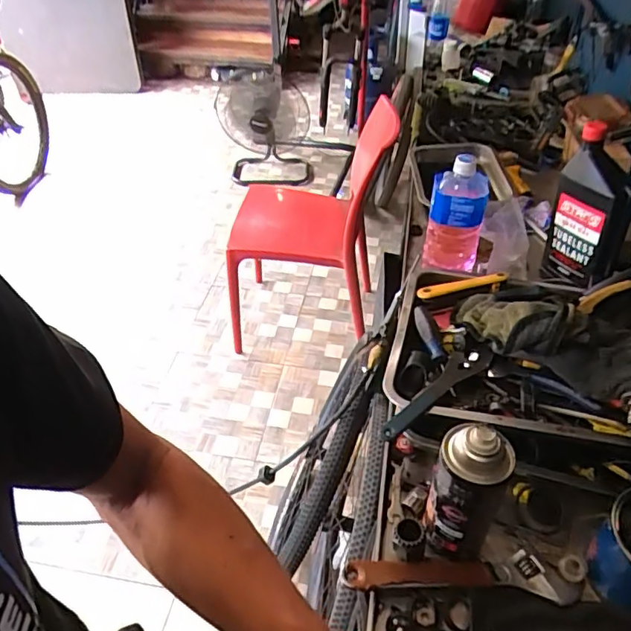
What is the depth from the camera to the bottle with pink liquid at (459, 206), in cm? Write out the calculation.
Edge pixels: (466, 153), (448, 270)
Actual size across the line of sight: about 18.2 cm
Apparent size = sqrt((466 - 448)^2 + (270 - 153)^2) = 118 px
Focal length: about 540 px
Distance = focal length * actual size / apparent size = 540 * 18.2 / 118 = 83.3 cm
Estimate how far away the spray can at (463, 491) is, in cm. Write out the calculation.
Edge pixels: (488, 426), (445, 556)
Actual size across the line of sight: about 13.2 cm
Apparent size = sqrt((488 - 445)^2 + (556 - 426)^2) = 137 px
Distance = focal length * actual size / apparent size = 540 * 13.2 / 137 = 52.0 cm
